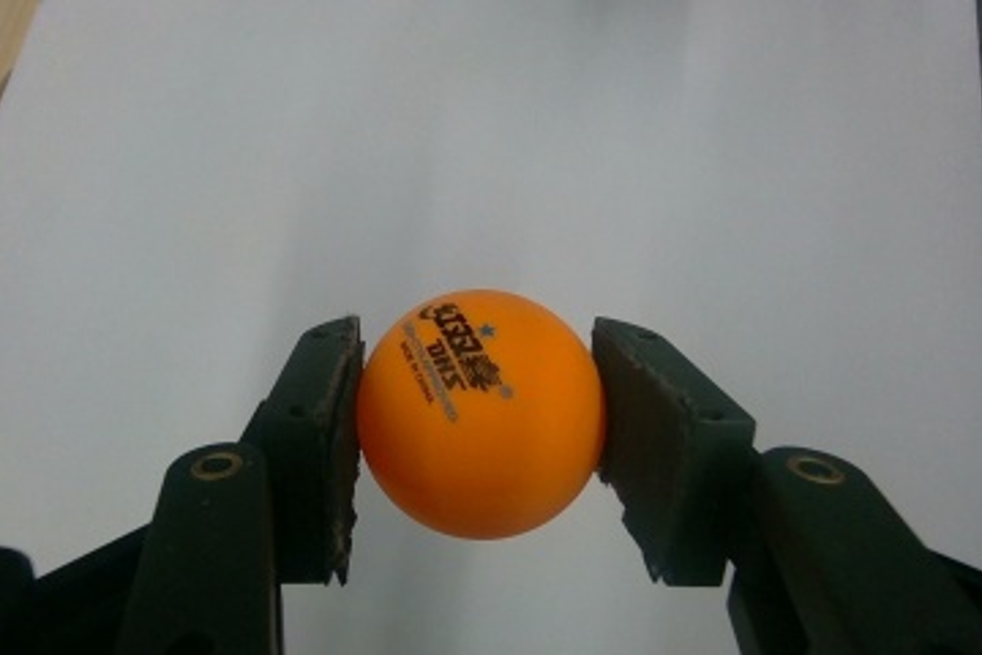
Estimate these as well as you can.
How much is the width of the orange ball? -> 3.4 centimeters.
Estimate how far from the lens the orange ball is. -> 7.5 centimeters.
